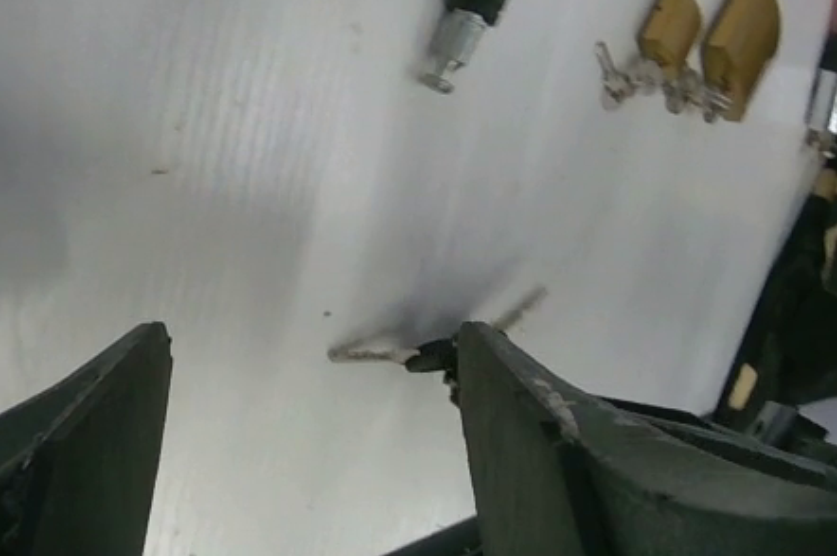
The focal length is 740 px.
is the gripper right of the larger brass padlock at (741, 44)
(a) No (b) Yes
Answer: a
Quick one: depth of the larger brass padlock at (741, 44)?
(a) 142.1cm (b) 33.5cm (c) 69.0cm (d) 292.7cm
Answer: b
